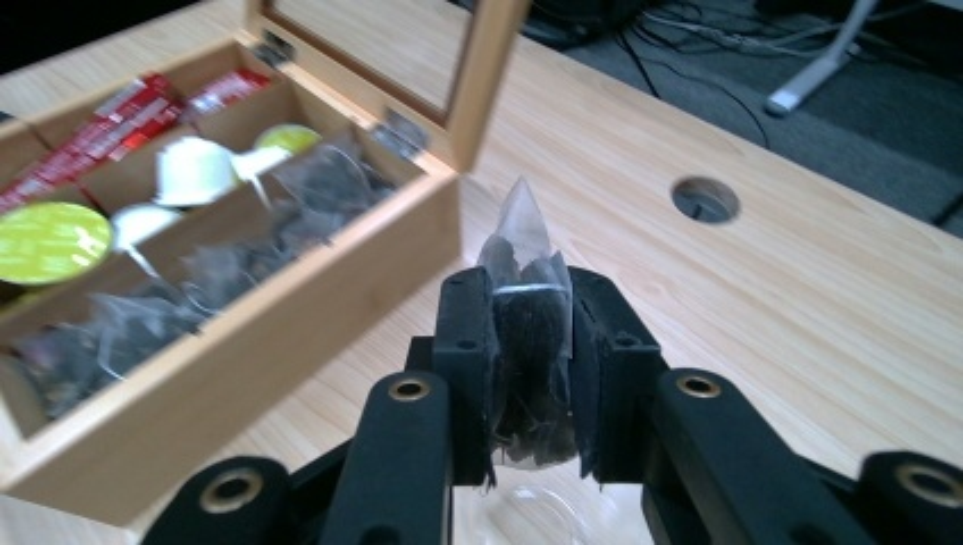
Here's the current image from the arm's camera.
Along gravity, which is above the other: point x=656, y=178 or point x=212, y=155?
Point x=212, y=155.

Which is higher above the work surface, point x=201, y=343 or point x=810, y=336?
Point x=201, y=343.

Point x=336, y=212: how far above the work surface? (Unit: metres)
0.06 m.

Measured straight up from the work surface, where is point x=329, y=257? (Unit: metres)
0.07 m.

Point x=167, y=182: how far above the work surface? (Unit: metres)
0.06 m.

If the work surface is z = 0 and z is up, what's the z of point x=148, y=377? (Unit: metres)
0.07 m.

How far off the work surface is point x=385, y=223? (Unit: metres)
0.07 m.

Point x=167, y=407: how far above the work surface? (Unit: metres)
0.06 m.

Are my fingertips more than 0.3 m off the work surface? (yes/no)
No.

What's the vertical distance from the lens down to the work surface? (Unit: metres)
0.26 m.

